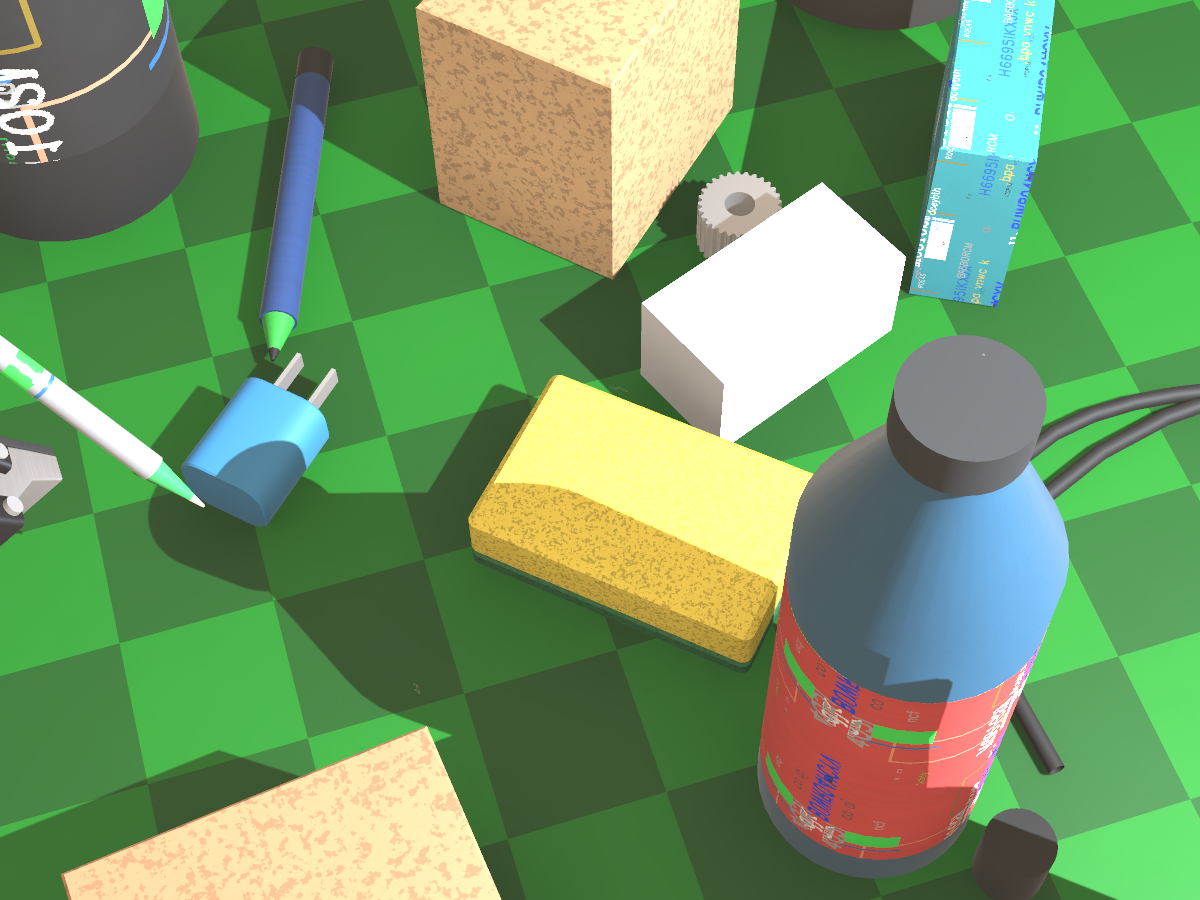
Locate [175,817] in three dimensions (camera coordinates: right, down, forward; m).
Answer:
(-0.118, 0.103, 0.542)

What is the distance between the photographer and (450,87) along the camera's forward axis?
60.0 centimetres

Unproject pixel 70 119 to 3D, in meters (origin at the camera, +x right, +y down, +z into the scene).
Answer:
(-0.165, -0.103, 0.604)

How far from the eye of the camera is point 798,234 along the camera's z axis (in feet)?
1.967

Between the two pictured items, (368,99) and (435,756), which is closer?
(435,756)

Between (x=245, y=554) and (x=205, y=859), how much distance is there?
0.456 ft

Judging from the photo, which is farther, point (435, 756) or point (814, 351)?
point (814, 351)

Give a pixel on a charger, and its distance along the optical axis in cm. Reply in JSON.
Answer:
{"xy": [259, 446], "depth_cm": 57.9}

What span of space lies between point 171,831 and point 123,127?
25.2 cm

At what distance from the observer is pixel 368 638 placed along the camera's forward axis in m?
0.571

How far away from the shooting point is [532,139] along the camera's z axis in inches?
23.61

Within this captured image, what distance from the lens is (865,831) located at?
502 mm

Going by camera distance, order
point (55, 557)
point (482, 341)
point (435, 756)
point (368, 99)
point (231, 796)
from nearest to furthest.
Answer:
point (435, 756), point (231, 796), point (55, 557), point (482, 341), point (368, 99)

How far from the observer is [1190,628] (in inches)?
22.43

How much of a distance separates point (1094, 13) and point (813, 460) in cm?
21.9

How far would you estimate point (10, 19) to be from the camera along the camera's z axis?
1.850ft

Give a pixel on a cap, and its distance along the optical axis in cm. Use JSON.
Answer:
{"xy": [1014, 855], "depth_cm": 51.2}

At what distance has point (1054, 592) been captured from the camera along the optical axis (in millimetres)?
422

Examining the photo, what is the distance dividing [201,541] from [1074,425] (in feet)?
0.887
